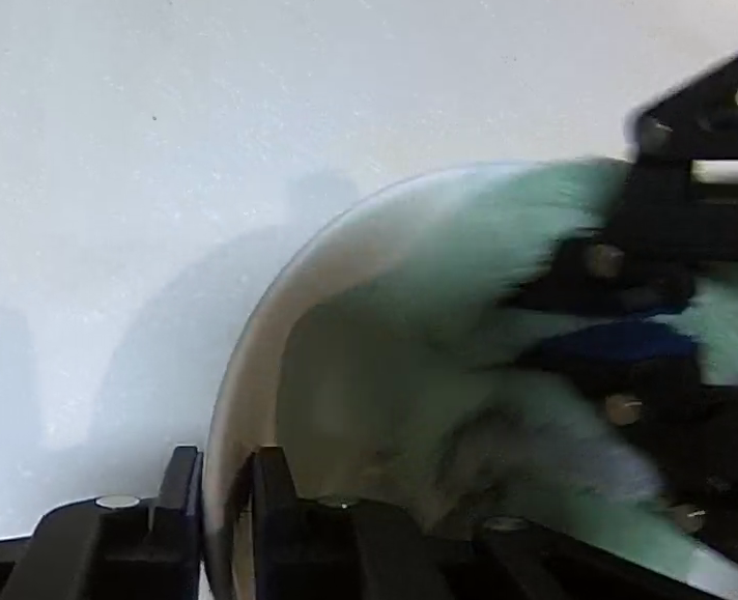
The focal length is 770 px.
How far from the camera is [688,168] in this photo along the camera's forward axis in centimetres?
13.3

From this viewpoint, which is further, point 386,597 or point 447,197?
point 447,197

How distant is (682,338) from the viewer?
139 millimetres

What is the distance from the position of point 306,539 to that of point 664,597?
48 mm

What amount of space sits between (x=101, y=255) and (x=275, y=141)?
0.237ft

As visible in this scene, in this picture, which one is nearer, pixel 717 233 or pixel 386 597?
pixel 386 597

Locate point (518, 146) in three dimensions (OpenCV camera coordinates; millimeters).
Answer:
(57, -57, 284)

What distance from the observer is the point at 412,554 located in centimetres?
8.8

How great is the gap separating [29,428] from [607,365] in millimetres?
144

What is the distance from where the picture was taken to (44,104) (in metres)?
0.238

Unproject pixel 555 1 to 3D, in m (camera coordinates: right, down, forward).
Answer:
(0.091, -0.137, 0.338)

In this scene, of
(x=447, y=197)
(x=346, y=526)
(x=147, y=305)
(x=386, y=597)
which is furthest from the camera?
(x=147, y=305)

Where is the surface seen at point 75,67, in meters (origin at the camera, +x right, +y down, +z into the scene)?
(-0.100, -0.082, 0.248)

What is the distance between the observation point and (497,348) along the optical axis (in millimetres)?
162

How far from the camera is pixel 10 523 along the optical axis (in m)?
0.176

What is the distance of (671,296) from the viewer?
140mm

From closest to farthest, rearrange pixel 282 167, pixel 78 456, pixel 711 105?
pixel 711 105, pixel 78 456, pixel 282 167

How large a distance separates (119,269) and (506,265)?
0.116 metres

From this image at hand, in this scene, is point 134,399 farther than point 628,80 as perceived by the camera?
No

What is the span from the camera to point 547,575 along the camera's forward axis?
0.267ft

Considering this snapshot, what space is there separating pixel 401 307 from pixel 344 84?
0.135 m

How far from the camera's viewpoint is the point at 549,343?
0.509 ft

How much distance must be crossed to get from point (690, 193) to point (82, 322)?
0.160 meters
